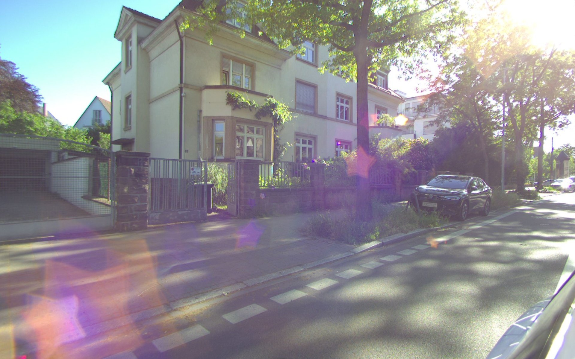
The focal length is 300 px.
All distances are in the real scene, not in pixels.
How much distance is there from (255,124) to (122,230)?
8.73 metres

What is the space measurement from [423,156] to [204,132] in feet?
58.1

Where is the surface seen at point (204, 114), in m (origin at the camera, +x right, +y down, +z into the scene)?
(-3.58, -2.67, 13.43)

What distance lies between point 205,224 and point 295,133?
11.0m

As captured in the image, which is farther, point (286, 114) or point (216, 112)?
point (286, 114)

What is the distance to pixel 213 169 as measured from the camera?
12460 mm

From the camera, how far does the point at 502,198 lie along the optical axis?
1545 centimetres

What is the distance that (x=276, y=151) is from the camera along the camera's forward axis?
16821mm

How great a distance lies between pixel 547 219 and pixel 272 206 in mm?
10032

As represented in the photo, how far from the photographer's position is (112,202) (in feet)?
22.5

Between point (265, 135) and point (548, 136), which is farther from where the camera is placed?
point (548, 136)

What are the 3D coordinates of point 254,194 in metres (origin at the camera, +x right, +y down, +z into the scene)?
(-0.93, 0.56, 9.49)

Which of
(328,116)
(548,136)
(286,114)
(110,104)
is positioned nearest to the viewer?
(286,114)

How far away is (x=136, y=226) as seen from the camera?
23.1 feet

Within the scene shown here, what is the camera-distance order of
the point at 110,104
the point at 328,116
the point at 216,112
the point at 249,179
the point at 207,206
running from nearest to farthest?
the point at 207,206 → the point at 249,179 → the point at 216,112 → the point at 328,116 → the point at 110,104

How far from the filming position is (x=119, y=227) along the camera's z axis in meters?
6.97

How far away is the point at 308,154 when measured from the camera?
19318mm

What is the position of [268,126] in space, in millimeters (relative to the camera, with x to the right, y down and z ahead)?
(-775, -2362, 14792)

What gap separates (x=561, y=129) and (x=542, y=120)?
2636 mm

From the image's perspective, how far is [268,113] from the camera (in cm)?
1473

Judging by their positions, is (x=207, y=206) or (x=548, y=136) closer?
(x=207, y=206)

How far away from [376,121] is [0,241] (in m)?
23.6

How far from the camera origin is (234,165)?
9.67 meters
